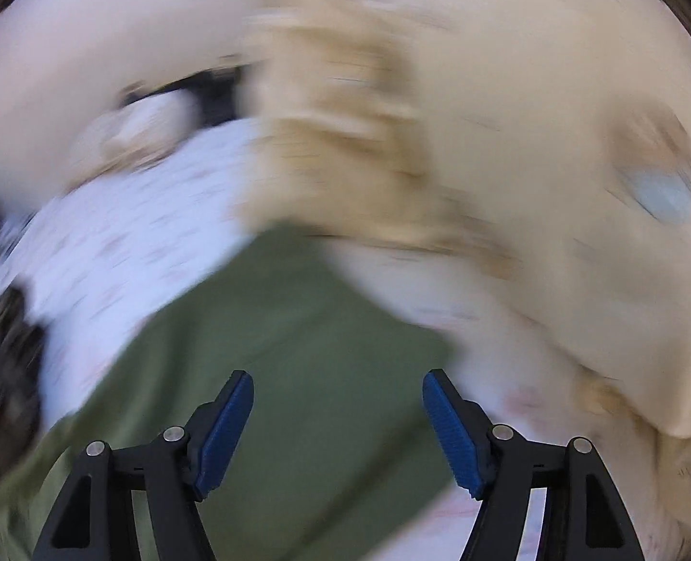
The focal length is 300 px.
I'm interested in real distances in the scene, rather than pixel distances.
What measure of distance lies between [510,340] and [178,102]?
0.882 metres

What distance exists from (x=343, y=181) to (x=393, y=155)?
4.8cm

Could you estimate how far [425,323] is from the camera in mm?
227

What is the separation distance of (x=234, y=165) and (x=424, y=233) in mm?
352

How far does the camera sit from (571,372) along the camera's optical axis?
0.182 metres

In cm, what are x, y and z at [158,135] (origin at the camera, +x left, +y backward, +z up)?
(45.9, -56.7, 37.2)

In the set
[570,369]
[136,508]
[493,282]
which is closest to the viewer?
[136,508]

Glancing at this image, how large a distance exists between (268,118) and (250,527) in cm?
32.5

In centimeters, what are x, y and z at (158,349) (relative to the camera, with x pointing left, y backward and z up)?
(16.6, -22.1, -5.9)

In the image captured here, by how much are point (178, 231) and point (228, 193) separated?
0.089 m

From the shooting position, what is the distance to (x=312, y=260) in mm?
269

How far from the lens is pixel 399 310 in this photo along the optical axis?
9.30 inches

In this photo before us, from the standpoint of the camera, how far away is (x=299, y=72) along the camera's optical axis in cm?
19.3

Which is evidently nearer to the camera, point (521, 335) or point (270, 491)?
point (270, 491)

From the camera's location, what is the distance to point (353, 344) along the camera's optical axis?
0.714 ft

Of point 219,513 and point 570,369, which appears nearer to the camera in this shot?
point 219,513

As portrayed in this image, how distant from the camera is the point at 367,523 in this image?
137 millimetres

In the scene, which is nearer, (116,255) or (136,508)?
(136,508)

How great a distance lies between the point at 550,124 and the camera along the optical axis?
9.2cm

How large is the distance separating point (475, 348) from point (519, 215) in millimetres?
112

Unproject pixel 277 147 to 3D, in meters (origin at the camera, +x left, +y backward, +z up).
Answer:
(0.061, -0.246, 0.122)

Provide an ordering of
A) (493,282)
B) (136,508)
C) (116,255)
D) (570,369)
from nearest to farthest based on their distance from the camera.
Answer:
1. (136,508)
2. (570,369)
3. (493,282)
4. (116,255)

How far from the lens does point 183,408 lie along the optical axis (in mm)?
190
